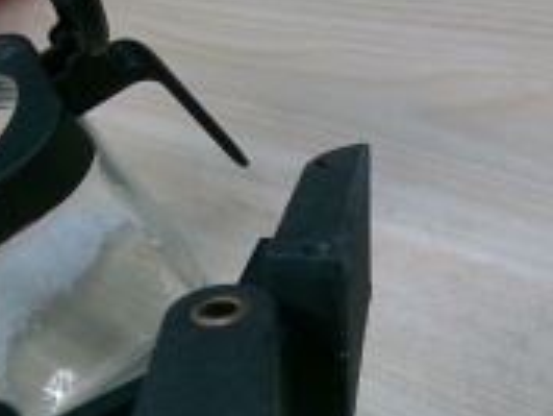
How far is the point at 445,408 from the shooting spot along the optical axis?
0.175 meters

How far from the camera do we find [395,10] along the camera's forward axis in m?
0.294

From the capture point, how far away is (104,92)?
0.193 m

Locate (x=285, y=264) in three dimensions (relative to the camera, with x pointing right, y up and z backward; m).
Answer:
(0.001, -0.006, -0.076)

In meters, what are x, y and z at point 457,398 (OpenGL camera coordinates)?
(0.047, -0.050, -0.175)

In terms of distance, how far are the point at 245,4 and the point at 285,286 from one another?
289 mm

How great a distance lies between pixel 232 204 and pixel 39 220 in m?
0.088

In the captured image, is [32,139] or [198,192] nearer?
[32,139]

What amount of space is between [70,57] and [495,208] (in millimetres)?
129

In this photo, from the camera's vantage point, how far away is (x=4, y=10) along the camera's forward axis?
0.436 m

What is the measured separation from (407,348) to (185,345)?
0.132m

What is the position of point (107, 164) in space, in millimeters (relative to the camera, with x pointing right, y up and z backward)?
(-43, 12, -192)

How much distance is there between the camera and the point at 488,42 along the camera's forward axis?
0.845ft

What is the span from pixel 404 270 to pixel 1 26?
0.317 metres

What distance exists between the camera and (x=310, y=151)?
10.07 inches

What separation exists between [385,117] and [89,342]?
0.124 metres

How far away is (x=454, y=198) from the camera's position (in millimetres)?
215

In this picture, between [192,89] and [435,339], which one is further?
[192,89]

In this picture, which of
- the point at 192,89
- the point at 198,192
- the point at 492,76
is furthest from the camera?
the point at 192,89

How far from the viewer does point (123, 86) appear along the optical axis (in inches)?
7.58

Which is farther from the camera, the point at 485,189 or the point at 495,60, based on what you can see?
the point at 495,60

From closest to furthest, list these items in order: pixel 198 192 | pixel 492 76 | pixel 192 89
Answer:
1. pixel 492 76
2. pixel 198 192
3. pixel 192 89

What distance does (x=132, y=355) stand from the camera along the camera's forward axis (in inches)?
8.78
